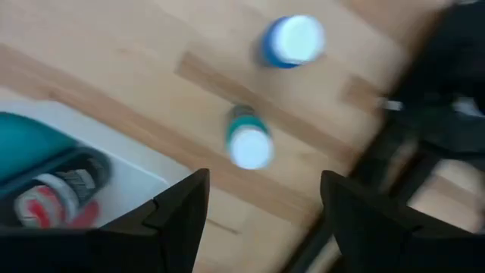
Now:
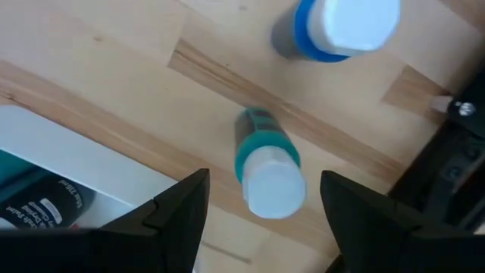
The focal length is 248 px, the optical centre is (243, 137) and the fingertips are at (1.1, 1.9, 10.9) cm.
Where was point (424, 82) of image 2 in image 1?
[368, 86]
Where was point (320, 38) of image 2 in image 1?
[277, 53]
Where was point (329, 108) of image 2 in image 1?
[297, 105]
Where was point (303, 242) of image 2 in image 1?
[280, 216]
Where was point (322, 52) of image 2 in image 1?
[281, 62]
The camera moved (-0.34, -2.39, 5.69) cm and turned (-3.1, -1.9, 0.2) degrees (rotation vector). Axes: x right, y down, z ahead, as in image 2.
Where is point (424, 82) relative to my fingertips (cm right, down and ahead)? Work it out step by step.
Match in image 1: (368, 86)
Lens distortion: small
With the camera's turn undone = (368, 86) rotated by (3.1, 1.9, -0.2) degrees = (380, 70)
Disparity in x = 380 - 424 = -44 px
Pixels from centre = 380 - 243 = 137 px
Depth = (focal length * move right - pixels from centre * move ahead) / disparity = (248 * (-0.34) - 137 * 5.69) / (-44) = (-84.32 - 779.53) / (-44) = -863.85 / (-44) = 19.6 cm
Right of the camera ≈ 14.6 cm
Down from the camera ≈ -4.5 cm
From the fingertips = (right, down, depth) - fingertips = (14.6, -4.5, 19.6) - (1.1, 1.9, 10.9) = (13.5, -6.4, 8.7) cm
Between the fingers? no
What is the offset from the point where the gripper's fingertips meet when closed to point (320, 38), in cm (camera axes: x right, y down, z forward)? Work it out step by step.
Match in image 1: (277, 53)
Lens distortion: small
With the camera's turn undone = (277, 53) rotated by (3.1, 1.9, -0.2) degrees = (286, 37)
Disparity in x = 286 - 320 = -34 px
Pixels from centre = 286 - 243 = 43 px
Depth = (focal length * move right - pixels from centre * move ahead) / disparity = (248 * (-0.34) - 43 * 5.69) / (-34) = (-84.32 - 244.67) / (-34) = -328.99 / (-34) = 9.7 cm
Right of the camera = (x - centre x) * depth / focal length = (320 - 243) * 9.7 / 248 = 3.0 cm
Down from the camera = (y - centre y) * depth / focal length = (38 - 137) * 9.7 / 248 = -3.9 cm
From the fingertips = (right, down, depth) - fingertips = (3.0, -3.9, 9.7) - (1.1, 1.9, 10.9) = (1.9, -5.8, -1.2) cm
Between the fingers? no
